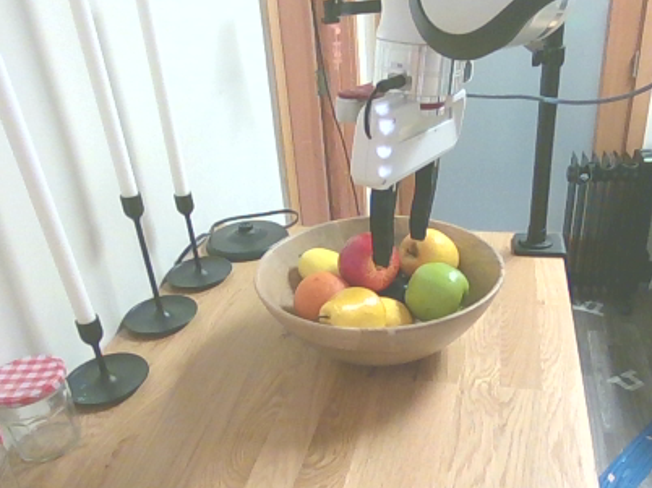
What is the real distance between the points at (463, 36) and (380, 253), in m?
0.258
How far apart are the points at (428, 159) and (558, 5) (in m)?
0.200
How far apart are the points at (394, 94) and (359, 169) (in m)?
0.077
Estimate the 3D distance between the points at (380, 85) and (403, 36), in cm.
5.7
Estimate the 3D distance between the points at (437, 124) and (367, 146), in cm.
12.7
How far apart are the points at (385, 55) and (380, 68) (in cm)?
1.4
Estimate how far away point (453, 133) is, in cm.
72.0
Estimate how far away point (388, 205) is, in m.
0.639
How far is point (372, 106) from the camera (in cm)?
56.3
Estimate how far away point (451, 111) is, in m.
0.705
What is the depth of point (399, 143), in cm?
59.9
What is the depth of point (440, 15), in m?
0.472
